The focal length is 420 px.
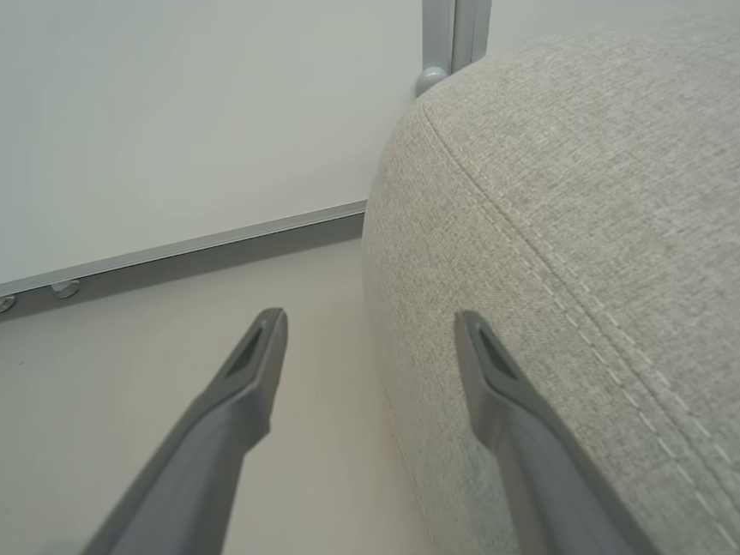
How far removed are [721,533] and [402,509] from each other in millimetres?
311

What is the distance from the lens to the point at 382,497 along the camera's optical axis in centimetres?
35.8

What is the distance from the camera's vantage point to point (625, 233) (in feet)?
0.383

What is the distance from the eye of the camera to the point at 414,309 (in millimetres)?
181

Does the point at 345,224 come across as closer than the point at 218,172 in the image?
No

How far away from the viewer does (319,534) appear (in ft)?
1.121

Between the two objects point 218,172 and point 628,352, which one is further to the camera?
point 218,172

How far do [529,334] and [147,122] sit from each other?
0.439 metres

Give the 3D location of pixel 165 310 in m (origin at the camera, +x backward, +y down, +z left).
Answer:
(-0.536, 0.044, 0.267)

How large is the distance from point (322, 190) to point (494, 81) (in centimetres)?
35.0

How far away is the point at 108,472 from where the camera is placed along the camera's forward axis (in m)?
0.396

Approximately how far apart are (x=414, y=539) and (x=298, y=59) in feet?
1.481

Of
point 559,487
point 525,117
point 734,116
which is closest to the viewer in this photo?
point 559,487

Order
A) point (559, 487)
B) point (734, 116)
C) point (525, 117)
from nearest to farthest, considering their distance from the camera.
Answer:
point (559, 487) < point (734, 116) < point (525, 117)

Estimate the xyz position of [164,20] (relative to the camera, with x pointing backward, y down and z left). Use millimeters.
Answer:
(-367, -232, 185)

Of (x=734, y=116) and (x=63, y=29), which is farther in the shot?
(x=63, y=29)

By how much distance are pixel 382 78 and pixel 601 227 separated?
39.0 cm

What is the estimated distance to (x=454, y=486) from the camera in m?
0.153

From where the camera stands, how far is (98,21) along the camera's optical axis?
0.353 metres

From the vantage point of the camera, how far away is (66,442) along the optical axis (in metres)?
0.421

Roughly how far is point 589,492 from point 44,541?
489 mm

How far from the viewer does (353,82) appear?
1.468ft

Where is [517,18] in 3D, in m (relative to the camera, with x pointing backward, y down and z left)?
(-0.445, -0.273, -0.155)
